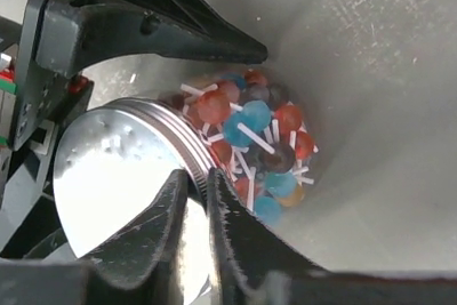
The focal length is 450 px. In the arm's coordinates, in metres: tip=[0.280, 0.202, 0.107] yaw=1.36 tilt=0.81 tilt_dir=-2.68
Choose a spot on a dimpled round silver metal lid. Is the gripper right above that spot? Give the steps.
Dimpled round silver metal lid: pixel (117, 154)
Spot straight below the gripper: (282, 130)
Offset right in the image ≈ -0.035 m
Offset up in the image ≈ 0.003 m
Image right, in the arm's axes = (cos(yaw), sin(yaw)) = (cos(1.36), sin(1.36)) = (0.209, 0.978)
Image up, in the arm's axes = (-sin(yaw), cos(yaw)) = (-0.978, 0.209)
Move = offset right · image right + offset up · image up = -0.035 · (0.209, 0.978) + 0.003 · (-0.978, 0.209) = (-0.010, -0.034) m
Target = tip + move = (0.280, 0.202) + (-0.010, -0.034) = (0.270, 0.168) m
Length of the move = √((-0.010)² + (-0.034)²) = 0.035 m
Lined up (within 0.02 m)? 0.035 ≥ 0.02, so no
